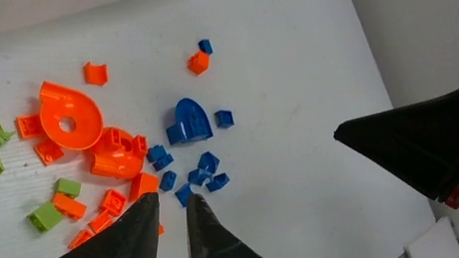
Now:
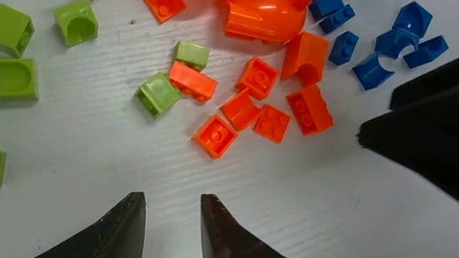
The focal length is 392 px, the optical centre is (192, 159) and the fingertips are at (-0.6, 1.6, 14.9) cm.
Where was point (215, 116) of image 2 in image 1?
[84, 229]
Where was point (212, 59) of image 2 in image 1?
[82, 190]
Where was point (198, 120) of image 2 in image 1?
[72, 233]
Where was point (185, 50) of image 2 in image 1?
[63, 185]
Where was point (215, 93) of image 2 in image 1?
[84, 213]
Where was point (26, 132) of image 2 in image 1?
out of view
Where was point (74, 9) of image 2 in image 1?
out of view
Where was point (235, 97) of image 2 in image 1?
[99, 216]
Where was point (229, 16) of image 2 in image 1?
[94, 163]
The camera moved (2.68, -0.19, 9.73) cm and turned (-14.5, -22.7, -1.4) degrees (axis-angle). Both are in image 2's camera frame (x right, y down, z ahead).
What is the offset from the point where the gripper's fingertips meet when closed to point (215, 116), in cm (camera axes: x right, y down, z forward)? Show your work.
Same point in image 1: (84, 229)
Lens distortion: small
Corrected for the turn = (84, 229) rotated by (14.5, 22.7, 1.4) degrees = (243, 127)
Disparity in x = 243 - 215 = 28 px
Pixels from centre = 243 - 192 = 51 px
Depth = (focal length * move right - pixels from centre * move ahead) / disparity = (392 * 2.68 - 51 * 9.73) / 28 = (1050.56 - 496.23) / 28 = 554.33 / 28 = 19.8 cm
Right of the camera = (x - centre x) * depth / focal length = (215 - 192) * 19.8 / 392 = 1.2 cm
Down from the camera = (y - centre y) * depth / focal length = (116 - 159) * 19.8 / 392 = -2.2 cm
From the fingertips = (right, down, depth) - fingertips = (1.2, -2.2, 19.8) - (-0.6, 1.6, 14.9) = (1.8, -3.8, 4.9) cm
Between the fingers? no
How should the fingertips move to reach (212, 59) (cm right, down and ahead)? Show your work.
Same point in image 1: (82, 190)
Lens distortion: small
Corrected for the turn = (82, 190) rotated by (14.5, 22.7, 1.4) degrees = (241, 89)
Disparity in y = 89 - 59 = 30 px
Pixels from centre = 89 - 159 = -70 px
Depth = (focal length * move down - pixels from centre * move ahead) / disparity = (392 * (-0.19) - (-70) * 9.73) / 30 = (-74.48 - (-681.1)) / 30 = 606.62 / 30 = 20.2 cm
Right of the camera = (x - centre x) * depth / focal length = (212 - 192) * 20.2 / 392 = 1.0 cm
Down from the camera = (y - centre y) * depth / focal length = (59 - 159) * 20.2 / 392 = -5.2 cm
From the fingertips = (right, down, depth) - fingertips = (1.0, -5.2, 20.2) - (-0.6, 1.6, 14.9) = (1.6, -6.8, 5.3) cm
Between the fingers? no
